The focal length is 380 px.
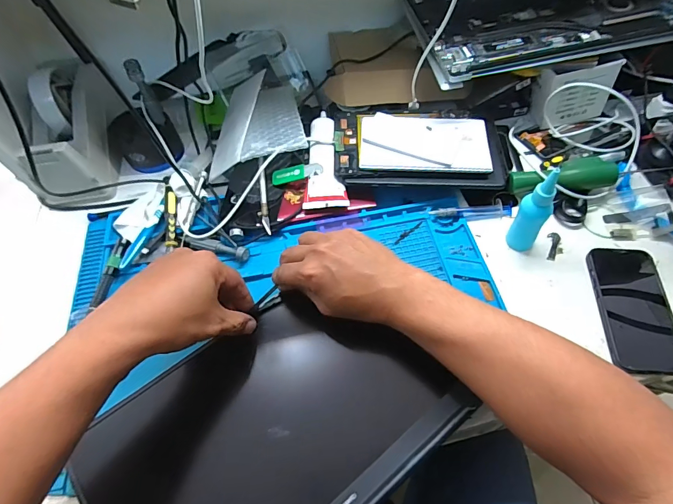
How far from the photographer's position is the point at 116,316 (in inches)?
12.01

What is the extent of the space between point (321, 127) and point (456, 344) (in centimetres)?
36.4

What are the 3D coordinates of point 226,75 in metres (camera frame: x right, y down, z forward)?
(-0.159, -0.264, 0.593)

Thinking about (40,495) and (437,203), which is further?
(437,203)

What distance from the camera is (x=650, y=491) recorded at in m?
0.218

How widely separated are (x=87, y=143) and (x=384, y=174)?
38.6 cm

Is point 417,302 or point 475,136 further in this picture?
point 475,136

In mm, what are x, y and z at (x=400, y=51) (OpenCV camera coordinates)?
(95, -289, 547)

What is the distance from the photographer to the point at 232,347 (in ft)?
1.698

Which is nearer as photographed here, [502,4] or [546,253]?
[546,253]

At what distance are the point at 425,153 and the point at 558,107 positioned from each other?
0.244 meters

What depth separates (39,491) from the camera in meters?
0.281

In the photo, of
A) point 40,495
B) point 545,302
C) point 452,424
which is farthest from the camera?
point 545,302

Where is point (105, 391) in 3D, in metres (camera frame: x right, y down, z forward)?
(-0.170, 0.104, 0.307)

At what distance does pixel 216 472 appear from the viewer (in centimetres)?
50.3

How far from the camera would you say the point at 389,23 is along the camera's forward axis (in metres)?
0.606

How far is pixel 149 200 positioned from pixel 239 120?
0.517 ft

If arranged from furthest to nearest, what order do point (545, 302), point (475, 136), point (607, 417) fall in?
1. point (475, 136)
2. point (545, 302)
3. point (607, 417)

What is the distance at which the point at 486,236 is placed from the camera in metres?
0.479

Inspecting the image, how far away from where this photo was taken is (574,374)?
0.866 ft

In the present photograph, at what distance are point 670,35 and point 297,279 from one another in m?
0.597

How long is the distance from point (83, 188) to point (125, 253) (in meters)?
0.109

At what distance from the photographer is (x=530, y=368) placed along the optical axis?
278 mm
